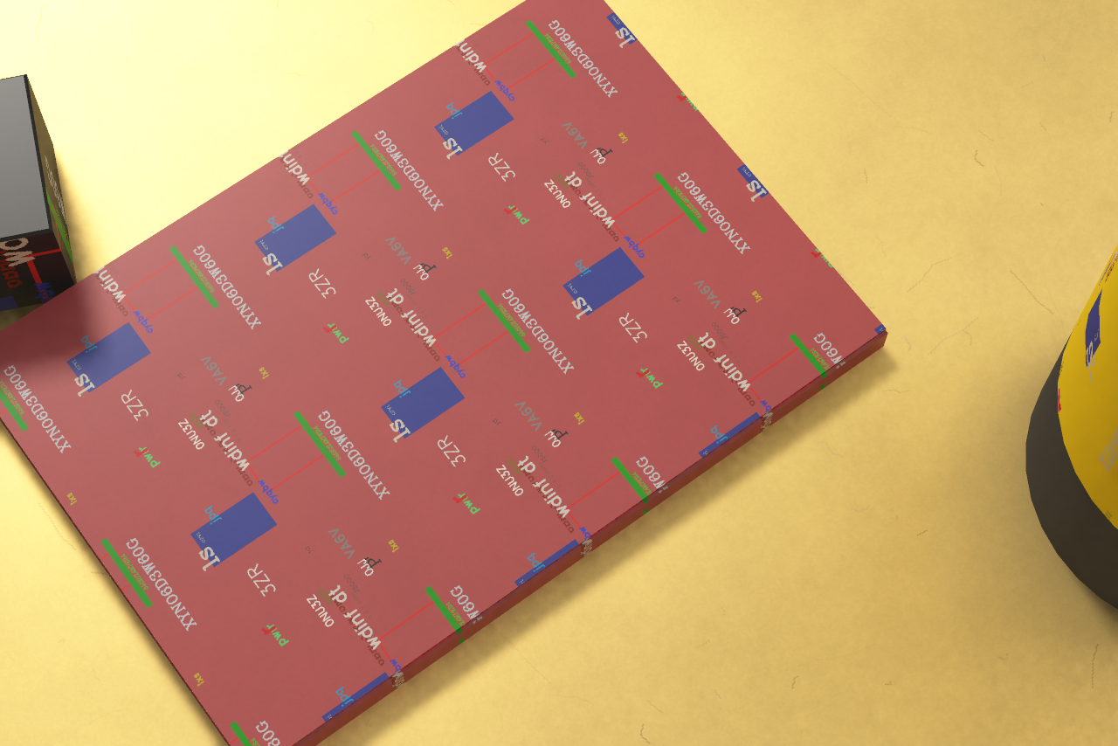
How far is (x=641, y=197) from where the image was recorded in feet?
2.06

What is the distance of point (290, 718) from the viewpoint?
1.885ft

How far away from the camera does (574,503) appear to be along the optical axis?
0.60 meters

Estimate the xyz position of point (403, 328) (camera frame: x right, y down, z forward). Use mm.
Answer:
(-39, -11, 613)

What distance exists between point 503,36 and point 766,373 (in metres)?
0.12

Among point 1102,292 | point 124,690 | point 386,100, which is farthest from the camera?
point 386,100

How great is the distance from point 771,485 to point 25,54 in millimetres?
231

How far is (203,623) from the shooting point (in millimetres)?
583

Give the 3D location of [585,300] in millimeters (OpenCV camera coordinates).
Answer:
(7, -18, 617)

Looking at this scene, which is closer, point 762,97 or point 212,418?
point 212,418

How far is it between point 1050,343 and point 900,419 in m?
0.04

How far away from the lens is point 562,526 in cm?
59.4

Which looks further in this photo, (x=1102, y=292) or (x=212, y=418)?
(x=212, y=418)

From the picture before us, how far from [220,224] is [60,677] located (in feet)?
0.40

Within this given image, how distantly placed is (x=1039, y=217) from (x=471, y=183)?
0.15m

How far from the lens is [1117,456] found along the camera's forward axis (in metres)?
0.54

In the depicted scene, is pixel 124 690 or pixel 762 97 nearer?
pixel 124 690

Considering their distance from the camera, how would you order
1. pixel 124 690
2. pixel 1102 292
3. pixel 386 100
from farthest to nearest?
pixel 386 100
pixel 124 690
pixel 1102 292

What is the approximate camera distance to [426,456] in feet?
1.97

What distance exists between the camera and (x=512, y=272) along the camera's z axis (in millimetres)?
620

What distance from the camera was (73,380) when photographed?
607 millimetres

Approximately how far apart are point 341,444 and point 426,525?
0.099ft

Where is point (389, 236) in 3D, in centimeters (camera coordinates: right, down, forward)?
(-4.3, -3.5, 62.3)
